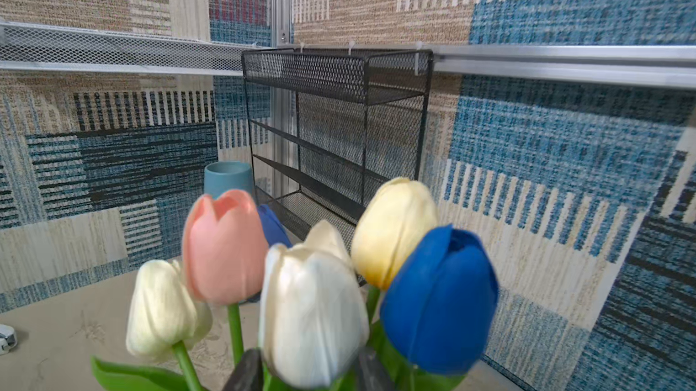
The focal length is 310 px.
Question: If the cream tulip @ column 398, row 218 stays put and the white tulip @ column 169, row 319 is nudged so they separate, which way is the white tulip @ column 169, row 319 nudged, right or left, as the camera sees it?
Answer: left

Question: Compared with the white tulip @ column 169, row 319, does the cream tulip @ column 398, row 218 have more room between it and the photo's top edge?
Answer: no

Question: The arm sets a ruler down so it separates the cream tulip @ column 398, row 218 from the white tulip @ column 169, row 319. Which side of the ruler is the cream tulip @ column 398, row 218 on in the image, left or right?
Answer: right

